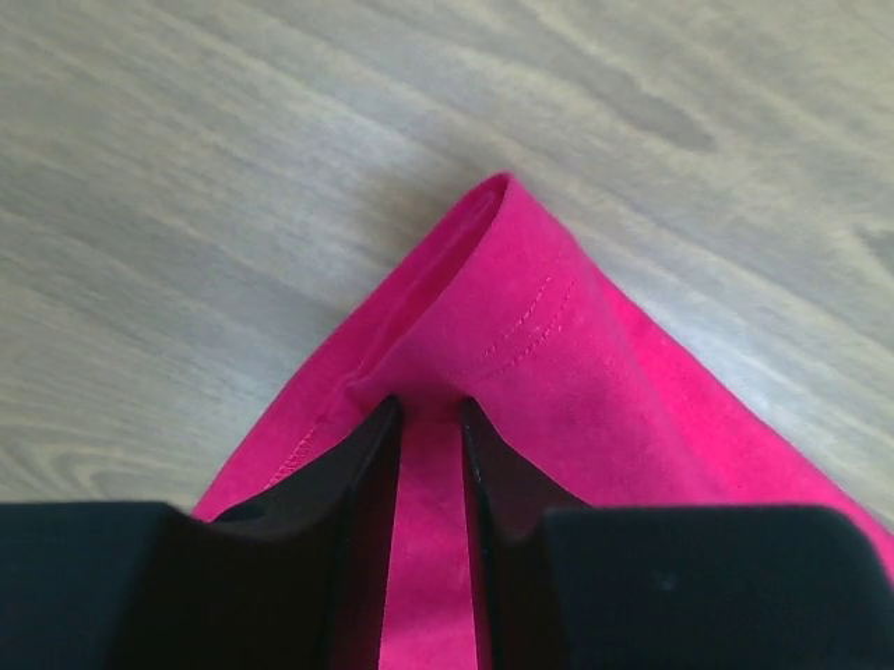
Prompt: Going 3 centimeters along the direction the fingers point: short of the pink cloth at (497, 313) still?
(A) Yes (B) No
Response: B

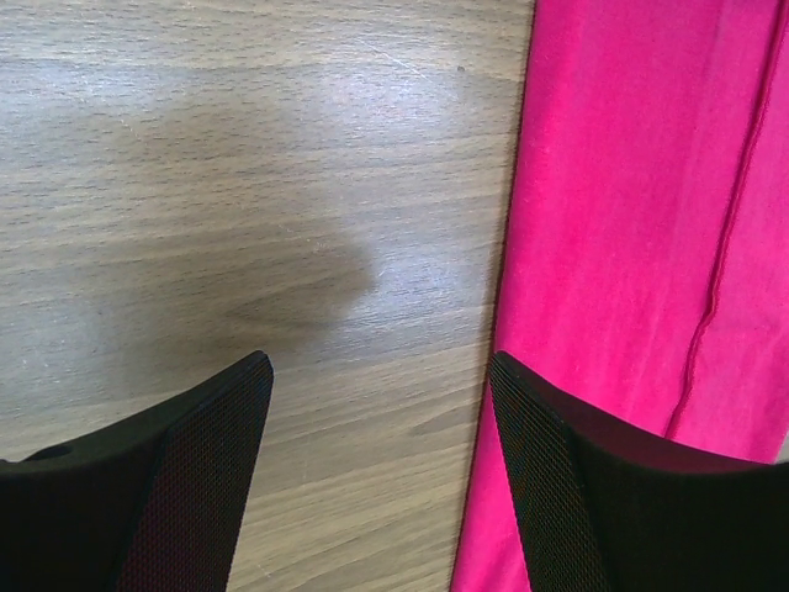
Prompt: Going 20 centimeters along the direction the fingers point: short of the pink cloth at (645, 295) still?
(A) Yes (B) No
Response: B

